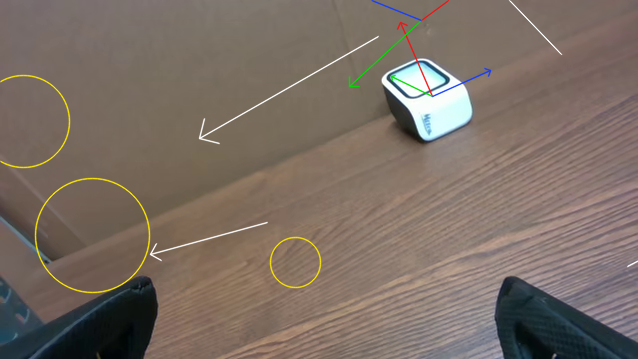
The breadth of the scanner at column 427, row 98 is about 4.3 inches.
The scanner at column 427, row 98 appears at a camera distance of 18.4 inches.
